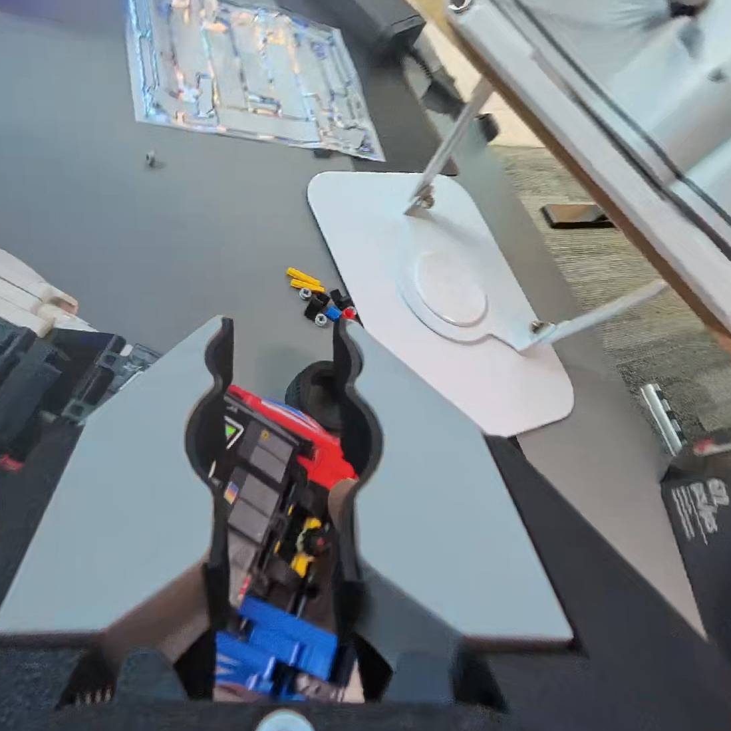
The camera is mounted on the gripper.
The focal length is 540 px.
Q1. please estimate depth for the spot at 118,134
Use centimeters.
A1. Its depth is about 32.9 centimeters.

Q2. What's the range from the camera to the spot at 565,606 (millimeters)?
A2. Somewhere near 70 millimeters.

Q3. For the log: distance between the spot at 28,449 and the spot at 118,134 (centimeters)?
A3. Approximately 23.5 centimeters.

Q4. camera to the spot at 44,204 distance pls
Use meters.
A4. Close to 0.281 meters.

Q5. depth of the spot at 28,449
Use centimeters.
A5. Depth: 18.5 centimeters.

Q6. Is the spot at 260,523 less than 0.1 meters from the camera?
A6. no

